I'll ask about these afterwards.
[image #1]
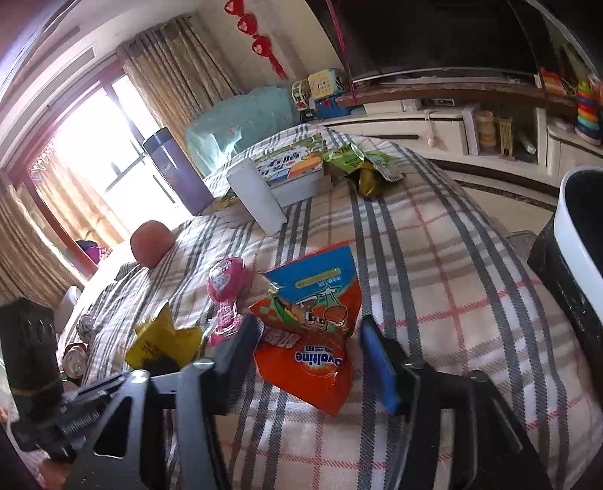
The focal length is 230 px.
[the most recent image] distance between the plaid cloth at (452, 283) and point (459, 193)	95 millimeters
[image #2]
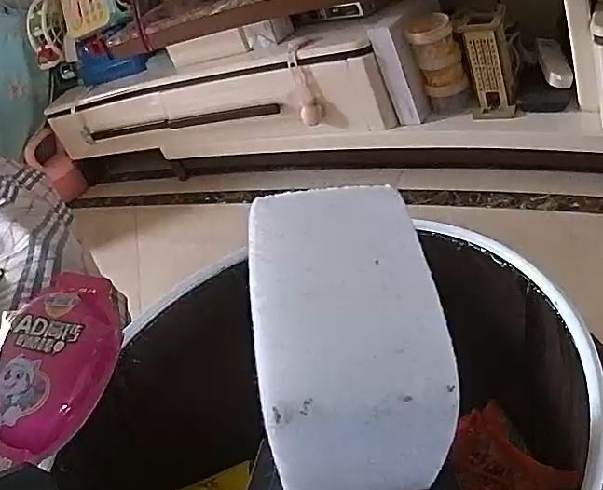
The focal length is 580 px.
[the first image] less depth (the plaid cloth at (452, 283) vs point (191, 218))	the plaid cloth at (452, 283)
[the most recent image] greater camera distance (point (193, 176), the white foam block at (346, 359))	point (193, 176)
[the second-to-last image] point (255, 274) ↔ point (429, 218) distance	150 millimeters
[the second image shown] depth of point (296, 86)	1113 millimeters
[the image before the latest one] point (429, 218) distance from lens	153 millimeters
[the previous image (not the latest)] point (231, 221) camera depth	288 millimeters
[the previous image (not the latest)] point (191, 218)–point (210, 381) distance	400 millimeters
